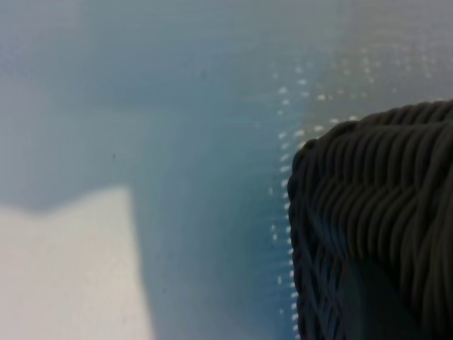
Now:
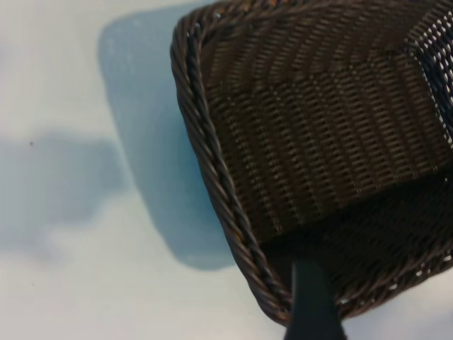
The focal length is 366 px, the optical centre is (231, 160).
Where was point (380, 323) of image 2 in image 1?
out of view
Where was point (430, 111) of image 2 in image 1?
out of view
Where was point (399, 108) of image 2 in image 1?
out of view
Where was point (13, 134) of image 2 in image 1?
out of view
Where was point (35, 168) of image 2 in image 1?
out of view
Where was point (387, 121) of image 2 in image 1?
out of view
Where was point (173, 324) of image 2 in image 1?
out of view
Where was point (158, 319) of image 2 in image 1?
out of view
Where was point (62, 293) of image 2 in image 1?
out of view
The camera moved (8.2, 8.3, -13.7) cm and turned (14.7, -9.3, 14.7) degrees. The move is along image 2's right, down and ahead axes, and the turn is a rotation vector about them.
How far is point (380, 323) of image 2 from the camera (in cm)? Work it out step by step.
Match in image 1: out of view, so can't triangulate
Estimated depth ≈ 33.9 cm
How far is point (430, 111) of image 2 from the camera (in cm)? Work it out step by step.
Match in image 1: out of view, so can't triangulate
Estimated depth ≈ 38.6 cm
